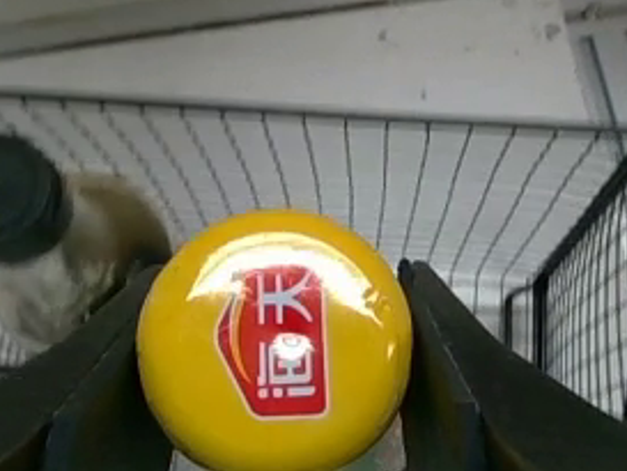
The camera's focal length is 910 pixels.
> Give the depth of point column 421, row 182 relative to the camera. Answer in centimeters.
51.4cm
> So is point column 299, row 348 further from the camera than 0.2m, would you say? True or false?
False
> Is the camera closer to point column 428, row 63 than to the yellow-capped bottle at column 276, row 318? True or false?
False
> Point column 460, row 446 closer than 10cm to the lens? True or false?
True
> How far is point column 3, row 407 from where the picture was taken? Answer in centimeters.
9.0cm
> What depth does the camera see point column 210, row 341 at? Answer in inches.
4.4in
